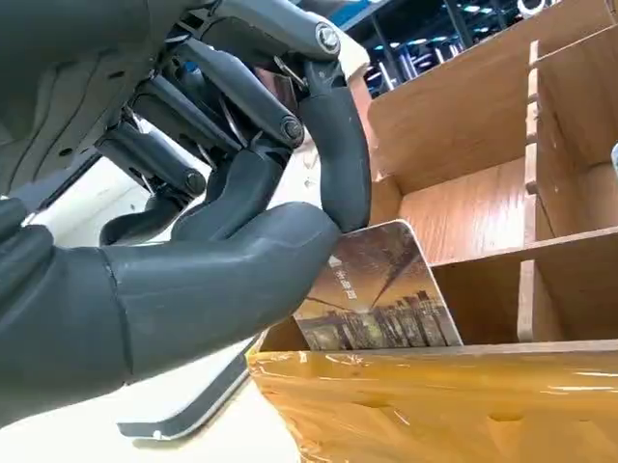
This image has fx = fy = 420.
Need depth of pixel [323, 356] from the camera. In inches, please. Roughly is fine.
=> 5
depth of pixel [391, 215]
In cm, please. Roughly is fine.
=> 25
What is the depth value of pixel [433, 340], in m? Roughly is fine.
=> 0.12
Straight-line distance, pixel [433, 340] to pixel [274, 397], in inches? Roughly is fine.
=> 3
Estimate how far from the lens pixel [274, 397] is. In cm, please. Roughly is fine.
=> 15
